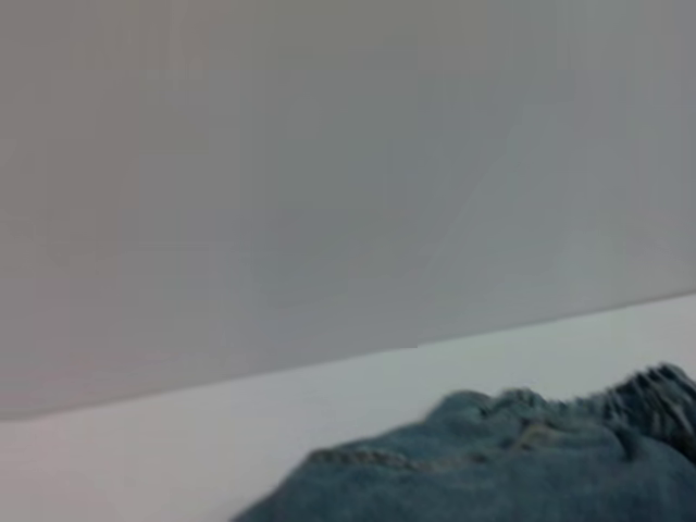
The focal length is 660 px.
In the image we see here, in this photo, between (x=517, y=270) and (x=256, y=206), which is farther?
(x=517, y=270)

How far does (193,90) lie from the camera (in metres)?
0.35

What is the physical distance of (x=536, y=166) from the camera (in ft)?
1.64

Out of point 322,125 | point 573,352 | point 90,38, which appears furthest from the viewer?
point 573,352

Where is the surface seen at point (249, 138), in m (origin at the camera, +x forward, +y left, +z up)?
(0.375, 0.051, 0.071)

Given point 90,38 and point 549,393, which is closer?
point 90,38

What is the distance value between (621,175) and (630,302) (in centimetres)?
12.8

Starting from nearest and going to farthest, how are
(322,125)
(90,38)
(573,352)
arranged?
(90,38) → (322,125) → (573,352)

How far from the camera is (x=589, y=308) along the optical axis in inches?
22.97

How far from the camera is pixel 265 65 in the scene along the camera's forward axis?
36.9 centimetres

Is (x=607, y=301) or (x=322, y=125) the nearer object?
(x=322, y=125)

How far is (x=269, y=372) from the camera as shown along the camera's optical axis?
0.42 meters

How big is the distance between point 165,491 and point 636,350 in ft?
1.22

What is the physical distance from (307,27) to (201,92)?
73 mm

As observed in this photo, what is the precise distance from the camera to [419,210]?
0.45 m

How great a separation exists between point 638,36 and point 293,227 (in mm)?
324

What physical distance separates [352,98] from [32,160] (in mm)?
183

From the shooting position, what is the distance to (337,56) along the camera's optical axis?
390 mm

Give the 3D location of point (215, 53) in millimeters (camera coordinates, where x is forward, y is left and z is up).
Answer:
(353, 66, 112)

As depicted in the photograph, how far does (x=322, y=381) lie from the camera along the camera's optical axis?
42.4cm

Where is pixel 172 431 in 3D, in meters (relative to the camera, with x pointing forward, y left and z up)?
(0.355, 0.090, -0.089)

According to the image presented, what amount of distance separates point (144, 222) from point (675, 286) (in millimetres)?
516

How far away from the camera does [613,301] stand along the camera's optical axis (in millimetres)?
599
